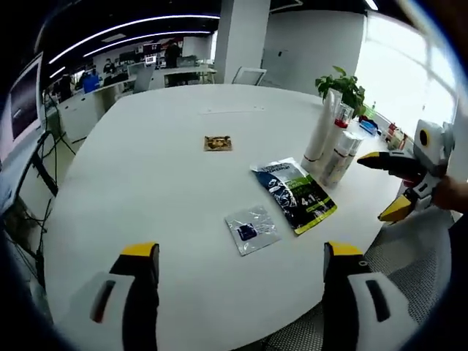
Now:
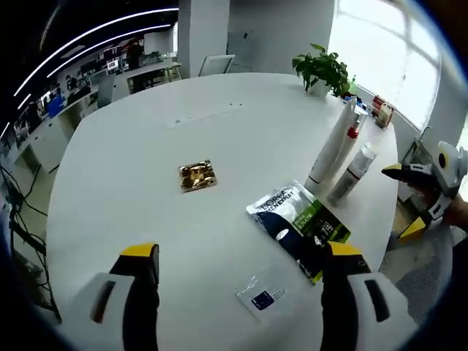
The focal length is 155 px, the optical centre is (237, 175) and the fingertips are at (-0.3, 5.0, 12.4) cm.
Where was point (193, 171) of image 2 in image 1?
[215, 140]
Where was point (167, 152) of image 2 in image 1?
[197, 127]
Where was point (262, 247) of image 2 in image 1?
[257, 194]
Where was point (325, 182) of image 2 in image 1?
[319, 165]
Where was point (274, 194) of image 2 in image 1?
[274, 163]
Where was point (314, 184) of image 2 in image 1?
[308, 163]
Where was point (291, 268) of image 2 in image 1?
[278, 215]
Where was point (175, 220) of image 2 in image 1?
[195, 165]
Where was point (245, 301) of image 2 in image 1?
[234, 233]
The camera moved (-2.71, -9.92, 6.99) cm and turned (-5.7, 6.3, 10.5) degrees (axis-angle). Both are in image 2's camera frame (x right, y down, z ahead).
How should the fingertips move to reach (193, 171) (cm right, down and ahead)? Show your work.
Same point in image 1: (215, 140)
Lens distortion: small
With the camera's turn undone = (215, 140) rotated by (5.7, -6.3, -10.5) degrees = (189, 129)
Shift in y = 129 - 171 = -42 px
Pixels from centre = 129 - 175 = -46 px
Depth = (focal length * move down - pixels from centre * move ahead) / shift = (155 * (-9.92) - (-46) * 6.99) / (-42) = (-1537.6 - (-321.54)) / (-42) = -1216.06 / (-42) = 29.0 cm
Right of the camera = (x - centre x) * depth / focal length = (193 - 237) * 29.0 / 155 = -8.2 cm
Down from the camera = (y - centre y) * depth / focal length = (171 - 175) * 29.0 / 155 = -0.7 cm
Offset = (right, down, depth) - fingertips = (-8.2, -0.7, 29.0) - (-0.3, 5.0, 12.4) = (-7.9, -5.7, 16.6) cm
If I closed now, would that point be between the fingertips? no
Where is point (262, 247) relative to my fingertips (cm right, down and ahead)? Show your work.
Same point in image 1: (257, 194)
Lens distortion: too large to triangulate
Estimated depth ~ 19.7 cm
Right of the camera ~ 3.6 cm
Down from the camera ~ 10.1 cm
Offset = (right, down, depth) - fingertips = (3.6, 10.1, 19.7) - (-0.3, 5.0, 12.4) = (3.9, 5.1, 7.3) cm
If I closed now, would that point be between the fingertips? no
